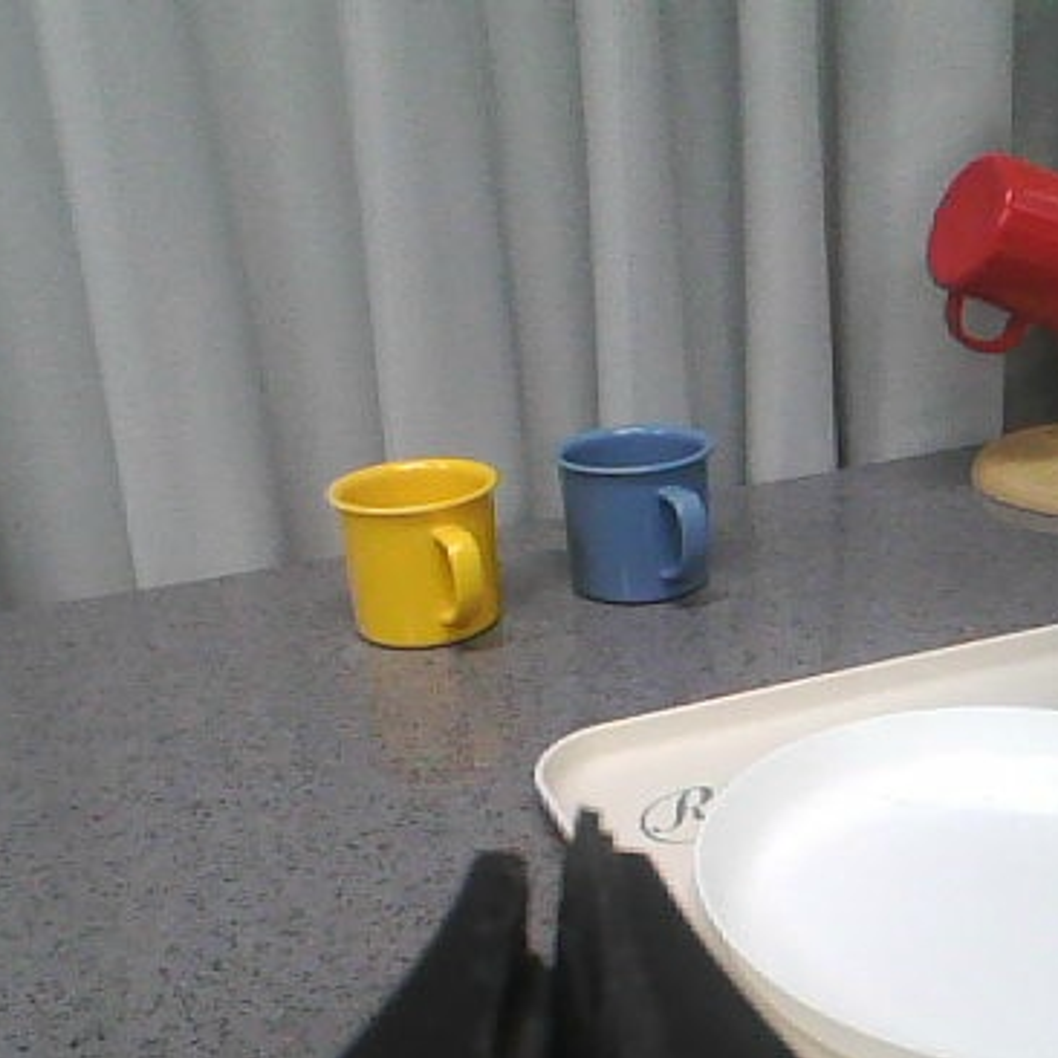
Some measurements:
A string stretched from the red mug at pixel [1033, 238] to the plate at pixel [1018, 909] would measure 38.5cm.
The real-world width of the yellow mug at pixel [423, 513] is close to 6.6cm.
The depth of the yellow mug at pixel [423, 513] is 60.2cm.
